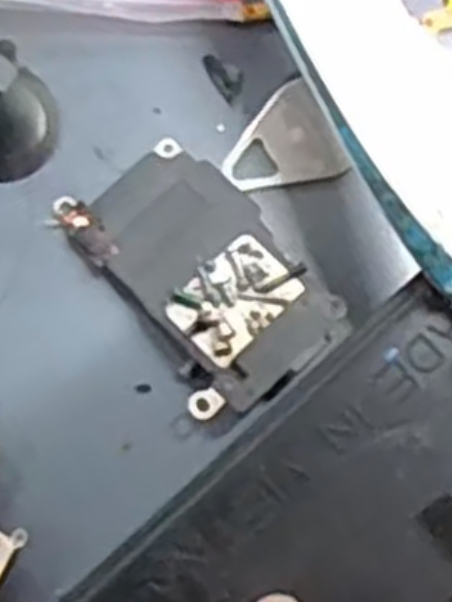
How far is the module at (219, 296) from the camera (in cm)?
13.8
